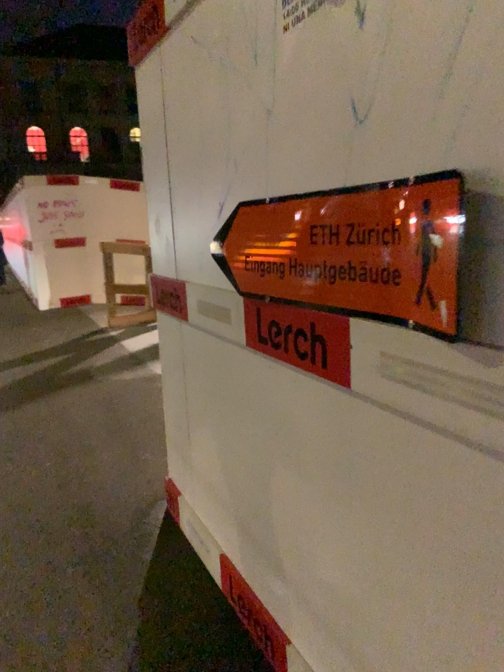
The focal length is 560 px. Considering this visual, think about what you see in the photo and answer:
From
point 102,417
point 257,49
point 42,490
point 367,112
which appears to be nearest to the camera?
point 367,112

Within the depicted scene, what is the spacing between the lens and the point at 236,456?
5.89ft

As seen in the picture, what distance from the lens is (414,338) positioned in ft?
3.05

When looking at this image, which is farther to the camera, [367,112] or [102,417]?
[102,417]

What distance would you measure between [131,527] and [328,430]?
1572mm

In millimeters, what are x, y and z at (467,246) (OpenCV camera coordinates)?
(312, -118, 811)

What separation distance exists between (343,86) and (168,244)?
3.74 ft

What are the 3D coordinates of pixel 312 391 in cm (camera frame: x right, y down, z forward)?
(14, 15, 131)

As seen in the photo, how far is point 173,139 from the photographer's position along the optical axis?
1960mm

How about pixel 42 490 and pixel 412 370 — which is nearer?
pixel 412 370

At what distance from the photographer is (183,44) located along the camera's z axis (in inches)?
68.9

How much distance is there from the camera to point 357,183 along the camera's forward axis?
1064 millimetres

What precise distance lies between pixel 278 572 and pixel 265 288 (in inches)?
32.5

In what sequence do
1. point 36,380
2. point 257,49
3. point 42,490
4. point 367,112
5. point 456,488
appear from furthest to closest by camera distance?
point 36,380 → point 42,490 → point 257,49 → point 367,112 → point 456,488

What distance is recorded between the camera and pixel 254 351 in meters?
1.52

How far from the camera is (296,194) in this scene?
1.25 metres

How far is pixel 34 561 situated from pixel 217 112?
190 centimetres

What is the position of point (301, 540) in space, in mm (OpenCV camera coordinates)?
(131, 545, 1447)

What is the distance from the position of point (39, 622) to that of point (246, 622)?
2.43 feet

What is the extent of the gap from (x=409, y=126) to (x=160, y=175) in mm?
1349

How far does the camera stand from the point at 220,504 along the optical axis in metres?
1.97

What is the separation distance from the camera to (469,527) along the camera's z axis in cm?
89
